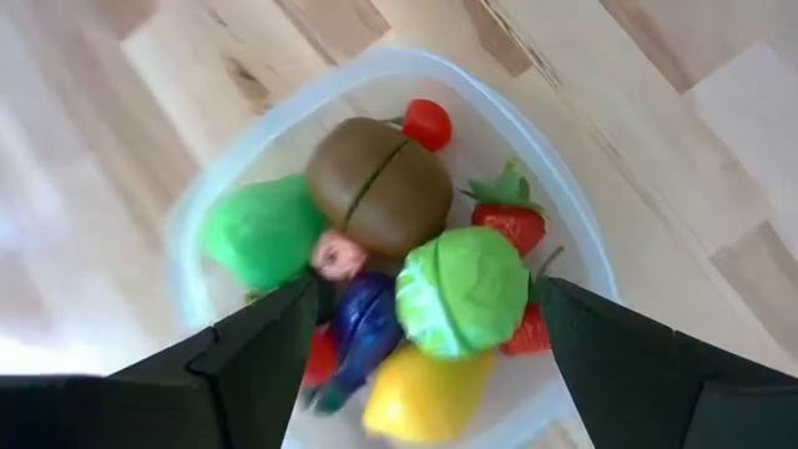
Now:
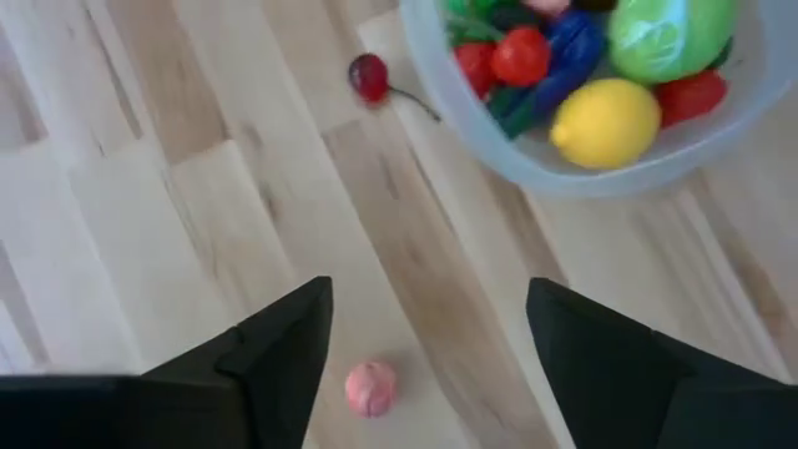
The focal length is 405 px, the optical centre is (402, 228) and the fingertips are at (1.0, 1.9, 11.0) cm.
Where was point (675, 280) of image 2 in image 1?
out of view
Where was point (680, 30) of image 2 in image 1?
[447, 335]
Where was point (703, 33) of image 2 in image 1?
[473, 328]
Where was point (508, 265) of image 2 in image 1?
out of view
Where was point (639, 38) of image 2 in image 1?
[413, 334]
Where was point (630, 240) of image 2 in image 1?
out of view
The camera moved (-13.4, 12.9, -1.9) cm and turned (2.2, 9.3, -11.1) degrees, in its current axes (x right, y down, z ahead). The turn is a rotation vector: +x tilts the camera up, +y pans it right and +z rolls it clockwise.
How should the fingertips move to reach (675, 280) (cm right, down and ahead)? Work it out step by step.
Match in image 1: out of view, so can't triangulate
Depth ≈ 22.1 cm
Right of the camera ≈ 15.1 cm
Down from the camera ≈ 2.8 cm
From the fingertips = (right, down, depth) − fingertips = (15.1, 2.8, 22.1) − (1.0, 1.9, 11.0) = (14.1, 0.9, 11.1) cm
Between the fingers? no
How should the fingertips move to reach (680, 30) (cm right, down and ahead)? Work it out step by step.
Match in image 1: (447, 335)
Lens distortion: small
With the camera's turn undone = (447, 335) rotated by (-2.2, -9.3, 11.1) degrees = (358, 352)
Disparity in x = 358 − 680 = -322 px
Pixels from centre = 358 − 402 = -44 px
Depth = (focal length × move right − pixels from centre × move ahead) / disparity = (405 × (-13.4) − (-44) × (-1.9)) / (-322) = (-5427 − 83.6) / (-322) = -5510.6 / (-322) = 17.1 cm
Right of the camera ≈ 11.9 cm
Down from the camera ≈ -8.5 cm
From the fingertips = (right, down, depth) − fingertips = (11.9, -8.5, 17.1) − (1.0, 1.9, 11.0) = (10.9, -10.4, 6.1) cm
Between the fingers? no
